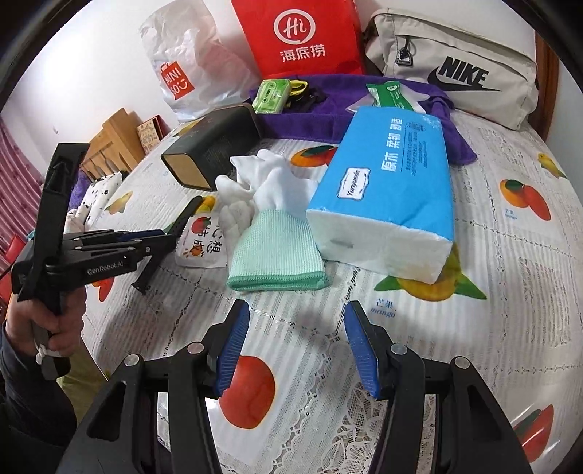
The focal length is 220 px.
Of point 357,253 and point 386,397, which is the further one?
point 357,253

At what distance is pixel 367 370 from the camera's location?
0.247ft

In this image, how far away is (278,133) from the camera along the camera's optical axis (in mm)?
285

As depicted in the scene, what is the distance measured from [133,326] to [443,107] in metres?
0.464

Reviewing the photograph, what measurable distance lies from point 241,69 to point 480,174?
51.0 centimetres

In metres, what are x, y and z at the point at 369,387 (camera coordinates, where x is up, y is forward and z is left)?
(-0.052, 0.069, -0.027)

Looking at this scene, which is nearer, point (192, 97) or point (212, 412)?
point (212, 412)

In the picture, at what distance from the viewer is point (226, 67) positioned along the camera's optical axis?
359 mm

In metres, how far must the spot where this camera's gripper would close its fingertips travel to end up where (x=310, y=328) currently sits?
0.024

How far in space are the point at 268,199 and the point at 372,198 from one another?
95 millimetres

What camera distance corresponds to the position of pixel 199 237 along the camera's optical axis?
0.680 feet

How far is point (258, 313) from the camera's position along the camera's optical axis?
6.20 inches

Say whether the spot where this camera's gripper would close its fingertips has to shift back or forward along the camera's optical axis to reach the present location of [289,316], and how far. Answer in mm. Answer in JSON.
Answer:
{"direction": "forward", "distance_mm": 22}

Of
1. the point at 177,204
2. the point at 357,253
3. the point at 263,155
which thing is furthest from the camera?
the point at 177,204

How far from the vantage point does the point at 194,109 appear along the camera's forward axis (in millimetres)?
438

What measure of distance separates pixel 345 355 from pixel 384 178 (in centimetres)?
11.2

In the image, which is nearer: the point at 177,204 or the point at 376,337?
the point at 376,337

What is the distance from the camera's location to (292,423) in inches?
4.29

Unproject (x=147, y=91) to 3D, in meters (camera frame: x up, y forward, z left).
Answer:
(0.617, 0.572, 0.586)

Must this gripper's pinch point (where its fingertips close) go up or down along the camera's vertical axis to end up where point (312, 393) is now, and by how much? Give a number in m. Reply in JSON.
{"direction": "down", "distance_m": 0.054}

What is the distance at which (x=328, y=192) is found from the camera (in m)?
0.131

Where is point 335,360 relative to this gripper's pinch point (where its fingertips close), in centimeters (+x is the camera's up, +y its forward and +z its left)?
(-3.4, -0.2, -2.4)

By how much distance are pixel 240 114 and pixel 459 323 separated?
1.049ft

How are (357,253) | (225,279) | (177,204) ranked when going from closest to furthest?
(357,253) → (225,279) → (177,204)

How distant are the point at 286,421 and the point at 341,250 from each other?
0.120 meters

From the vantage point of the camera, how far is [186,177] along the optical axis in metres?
0.262

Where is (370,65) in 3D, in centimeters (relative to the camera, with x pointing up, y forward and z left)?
(38.1, 33.4, -15.4)
